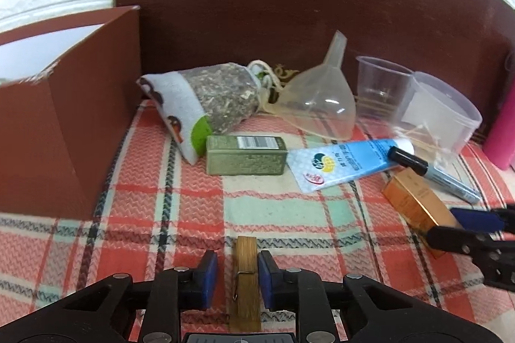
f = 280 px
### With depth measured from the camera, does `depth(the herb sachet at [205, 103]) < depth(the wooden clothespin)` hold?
no

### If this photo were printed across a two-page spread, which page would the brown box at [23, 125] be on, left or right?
left

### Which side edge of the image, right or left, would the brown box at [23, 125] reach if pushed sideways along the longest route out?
right

